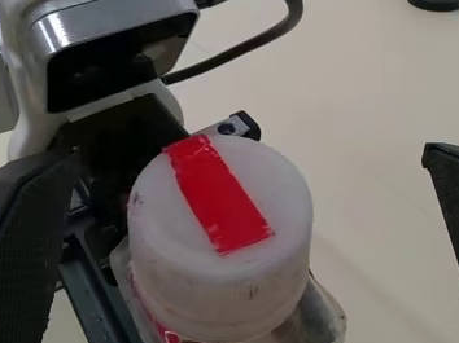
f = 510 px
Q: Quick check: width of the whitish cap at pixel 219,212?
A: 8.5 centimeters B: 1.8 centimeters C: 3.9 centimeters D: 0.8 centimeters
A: C
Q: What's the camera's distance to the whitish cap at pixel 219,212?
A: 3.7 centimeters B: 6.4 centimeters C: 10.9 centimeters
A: C
